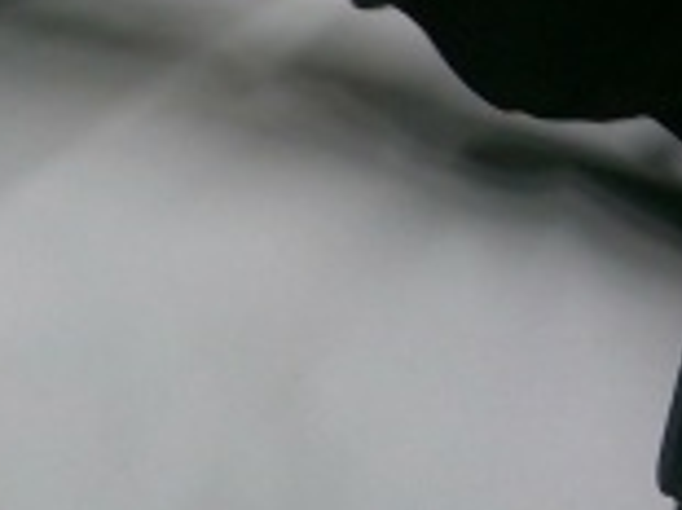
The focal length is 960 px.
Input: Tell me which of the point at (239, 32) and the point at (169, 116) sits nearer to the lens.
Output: point at (169, 116)
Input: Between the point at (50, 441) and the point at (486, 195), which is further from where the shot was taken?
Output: point at (486, 195)
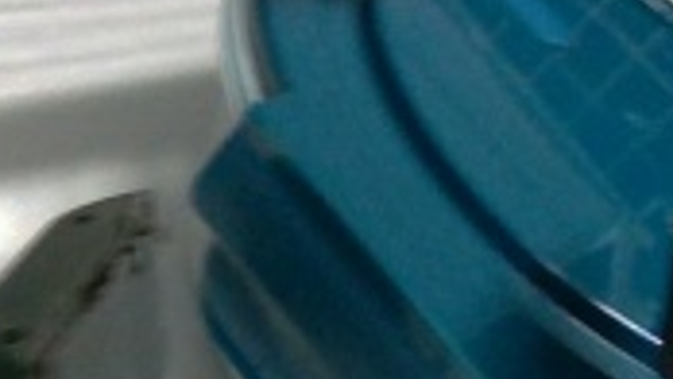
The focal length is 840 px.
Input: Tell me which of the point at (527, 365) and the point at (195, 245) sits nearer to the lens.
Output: point at (527, 365)
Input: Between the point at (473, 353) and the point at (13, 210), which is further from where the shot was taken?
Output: point at (13, 210)
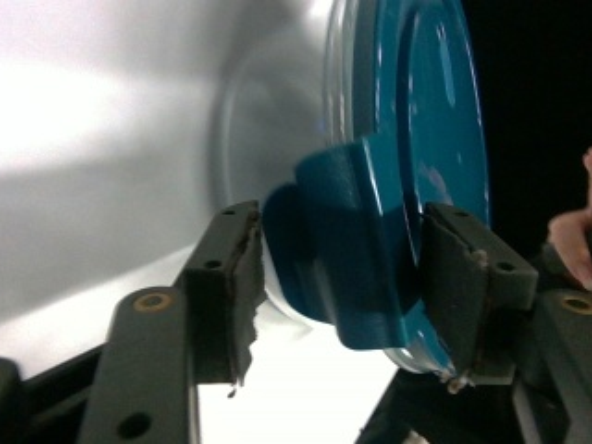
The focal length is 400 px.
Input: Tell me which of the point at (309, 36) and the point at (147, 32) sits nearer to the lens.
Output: point at (147, 32)
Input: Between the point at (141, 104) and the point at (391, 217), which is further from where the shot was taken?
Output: point at (141, 104)
